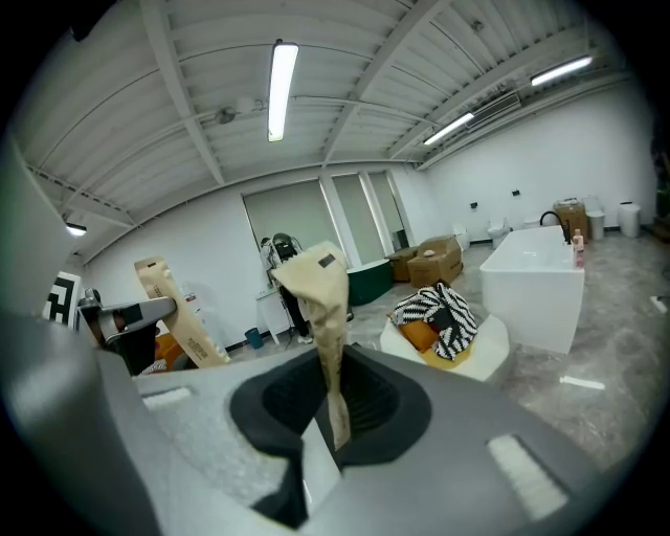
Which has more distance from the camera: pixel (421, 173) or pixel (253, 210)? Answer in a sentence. Pixel (421, 173) is deeper.
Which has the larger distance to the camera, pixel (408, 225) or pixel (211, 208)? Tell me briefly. Farther: pixel (408, 225)
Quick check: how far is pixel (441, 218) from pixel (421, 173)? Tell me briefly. 5.0 ft or so.
